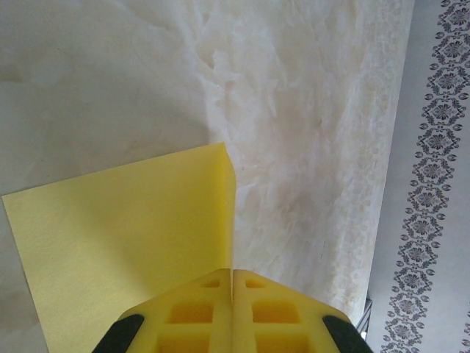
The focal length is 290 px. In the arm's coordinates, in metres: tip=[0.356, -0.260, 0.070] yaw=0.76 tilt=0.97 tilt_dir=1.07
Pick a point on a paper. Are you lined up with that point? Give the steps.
Paper: at (108, 239)
Spot straight below the gripper: (133, 243)
Error right in the image ≈ -0.010 m
Error up in the image ≈ 0.005 m
Image right, in the arm's axes = (cos(yaw), sin(yaw)) = (cos(0.76), sin(0.76)) = (0.725, 0.689)
Image up, in the arm's axes = (-sin(yaw), cos(yaw)) = (-0.689, 0.725)
Move = error right * image right + error up * image up = -0.010 * (0.725, 0.689) + 0.005 * (-0.689, 0.725) = (-0.011, -0.003) m
Target = tip + move = (0.356, -0.260) + (-0.011, -0.003) = (0.345, -0.263) m
Length of the move = sqrt((-0.011)^2 + (-0.003)^2) = 0.011 m
Lined up (within 0.02 m)? 0.011 < 0.02, so yes
